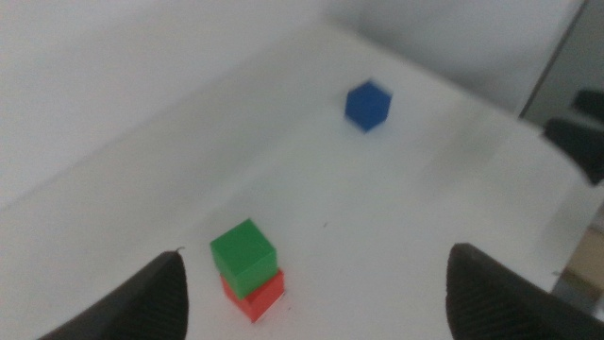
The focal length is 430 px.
Which is closer to the camera if you compare the surface at (554, 176) and the surface at (225, 41)? Tell me briefly.
Answer:
The surface at (554, 176), by the look of it.
Which object lies further away from the lens, the surface at (13, 197) or the surface at (437, 293)? Tell me briefly.
Answer:
The surface at (13, 197) lies farther out.
Say how much deeper the surface at (381, 120) sits than the surface at (234, 292). Report lengths in cm. Tell me briefly.
Answer:
22.7 centimetres more distance.
How far does the surface at (31, 44) lie from the point of view of this shot in cm? Tell me briefly.
Answer:
Close to 50.4 centimetres.
How far is it from the surface at (437, 293) over to the surface at (13, 197) in cm? Tell me briefly.
Answer:
~58.0 centimetres
